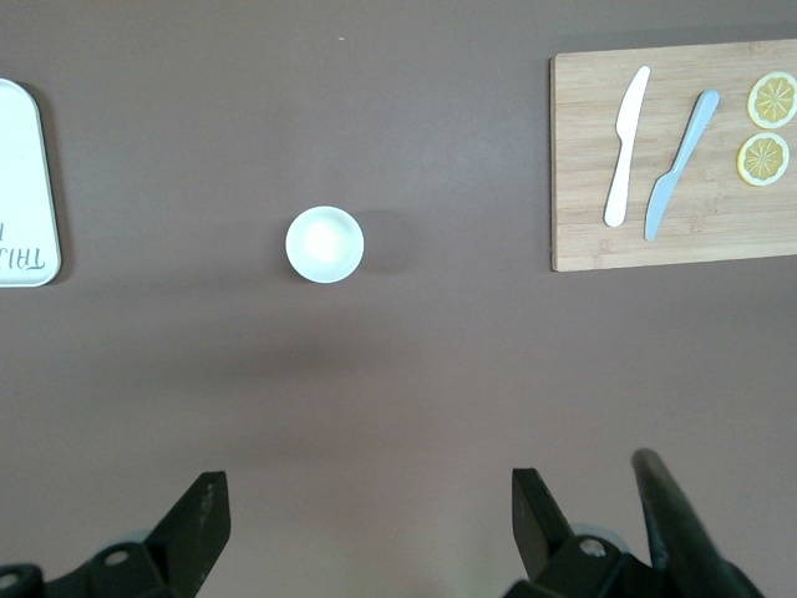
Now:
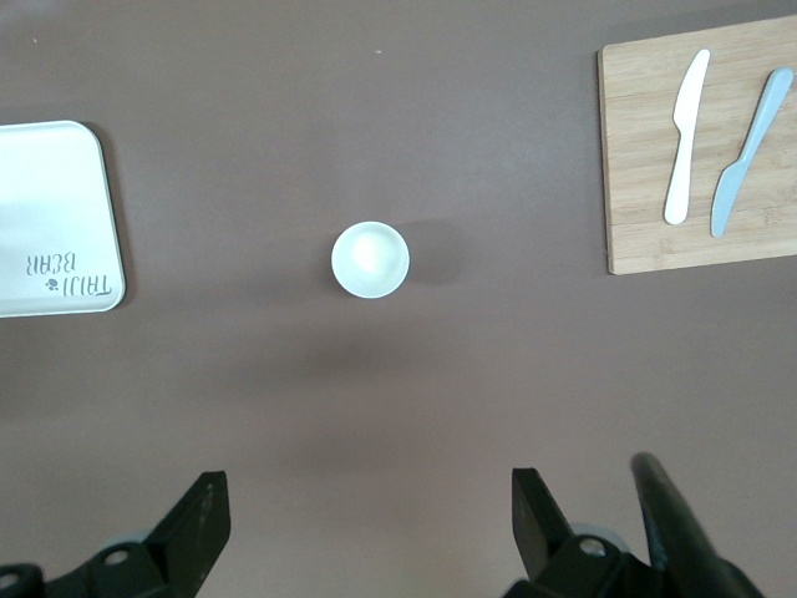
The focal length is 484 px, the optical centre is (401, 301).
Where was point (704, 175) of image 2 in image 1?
[640, 182]
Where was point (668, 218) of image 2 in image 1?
[607, 221]
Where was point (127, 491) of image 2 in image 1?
[53, 479]
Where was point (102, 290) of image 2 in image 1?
[34, 264]
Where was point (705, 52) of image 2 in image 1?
[646, 69]
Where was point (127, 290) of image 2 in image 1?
[63, 266]
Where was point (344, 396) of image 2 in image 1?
[292, 382]
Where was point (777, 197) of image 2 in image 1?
[702, 207]
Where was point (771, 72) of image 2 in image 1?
[701, 93]
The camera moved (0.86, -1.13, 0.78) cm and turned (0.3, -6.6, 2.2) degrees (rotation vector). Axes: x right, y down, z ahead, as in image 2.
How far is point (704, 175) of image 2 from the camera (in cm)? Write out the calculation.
Same point in image 1: (640, 182)
Lens distortion: small
Corrected for the turn = (640, 182) rotated by (-0.3, 6.6, -2.2) degrees = (708, 166)
Shift in y = 166 - 175 = -9 px, too small to triangulate
Estimated depth: about 50.6 cm
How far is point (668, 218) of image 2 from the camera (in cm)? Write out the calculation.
Same point in image 1: (607, 221)
Lens distortion: small
Corrected for the turn = (607, 221) rotated by (-0.3, 6.6, -2.2) degrees = (673, 210)
Shift in y = 210 - 218 = -8 px, too small to triangulate
Estimated depth: about 51.3 cm
